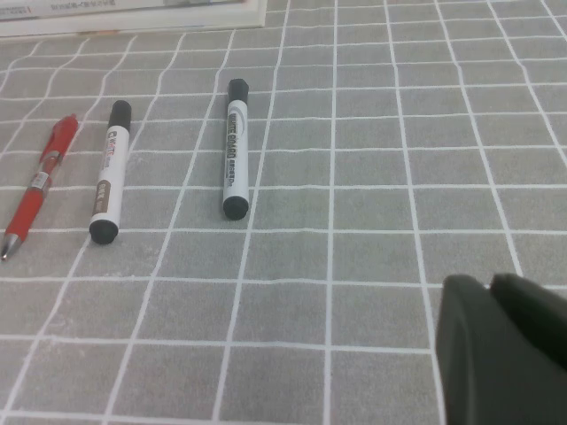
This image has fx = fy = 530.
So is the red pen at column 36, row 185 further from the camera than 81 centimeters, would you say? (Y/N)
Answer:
N
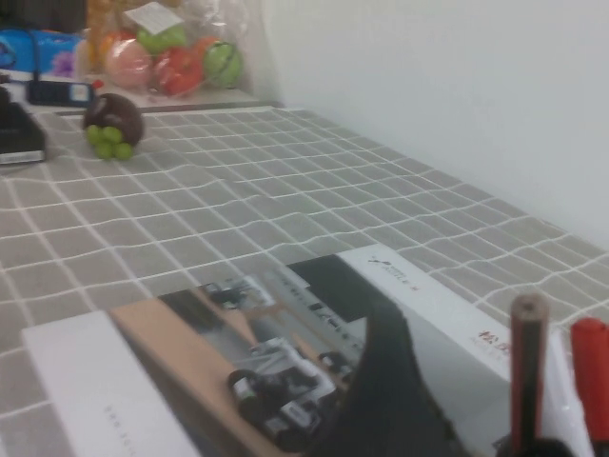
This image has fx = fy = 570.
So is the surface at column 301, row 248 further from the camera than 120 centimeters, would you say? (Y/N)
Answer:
N
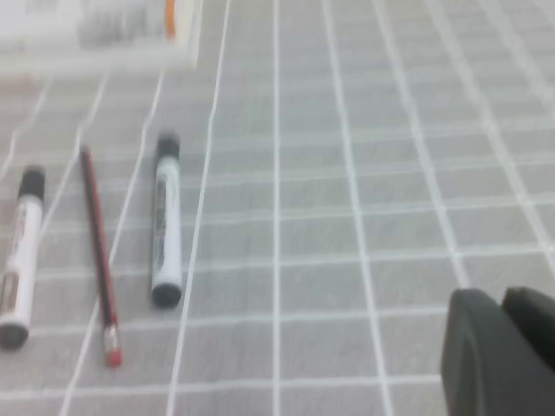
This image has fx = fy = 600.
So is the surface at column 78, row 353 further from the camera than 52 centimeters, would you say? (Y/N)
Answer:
N
